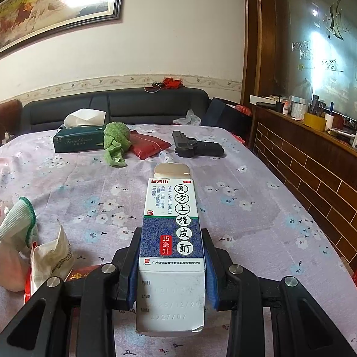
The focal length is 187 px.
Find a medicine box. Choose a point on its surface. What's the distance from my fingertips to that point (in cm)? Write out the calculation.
Where the fingertips would meet: at (171, 236), depth ≈ 12.9 cm
Medicine box: at (173, 233), depth ≈ 10.5 cm
Forward = object depth - fingertip depth = 10.5 - 12.9 = -2.4 cm
Right of the fingertips ≈ 0.1 cm
Down from the fingertips ≈ -0.8 cm
Straight-line distance = √(forward² + right² + down²) = √((-2.4)² + 0.1² + (-0.8)²) = 2.5 cm
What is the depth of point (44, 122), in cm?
136.2
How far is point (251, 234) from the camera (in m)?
0.221
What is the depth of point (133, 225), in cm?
23.1
